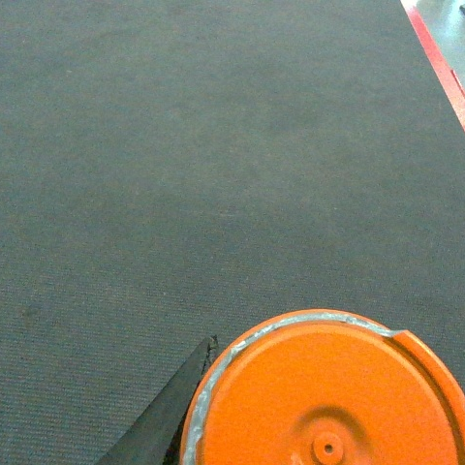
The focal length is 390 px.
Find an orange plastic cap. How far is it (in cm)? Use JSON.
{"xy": [335, 397], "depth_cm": 6.4}
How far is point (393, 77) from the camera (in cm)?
56.8
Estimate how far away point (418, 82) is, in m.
0.56
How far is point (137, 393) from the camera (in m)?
0.23
